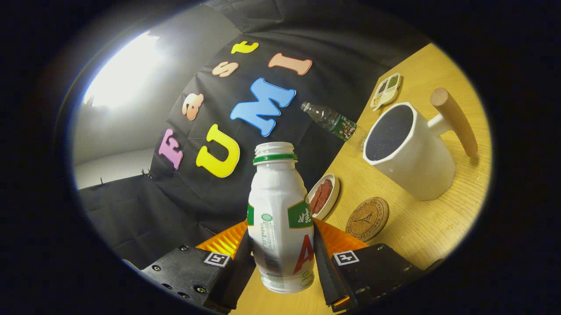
Q: does the point at (382, 230) sit further than 8 cm away from the lens
Answer yes or no.
A: Yes.
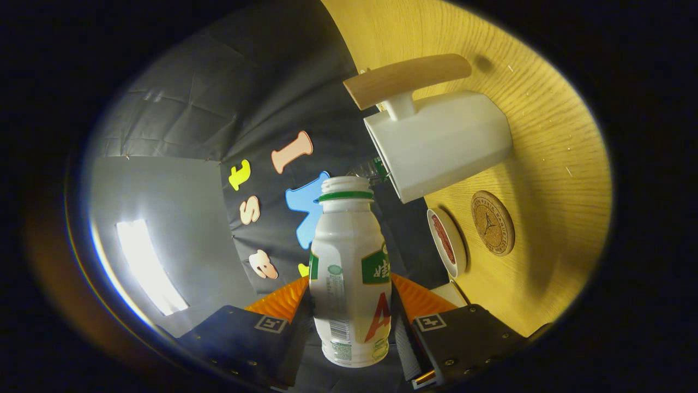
Q: does the point at (506, 176) sit further than 30 cm away from the lens
Answer yes or no.
A: No.
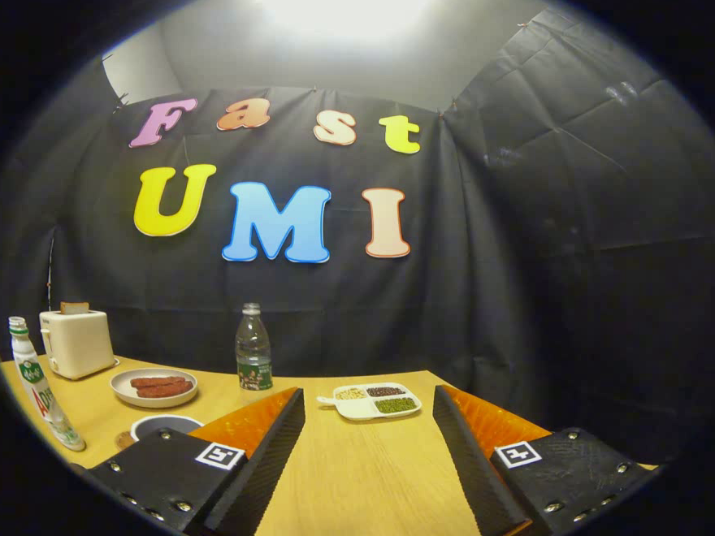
Q: does the point at (242, 193) sit further than 130 cm away from the lens
Answer yes or no.
A: No.
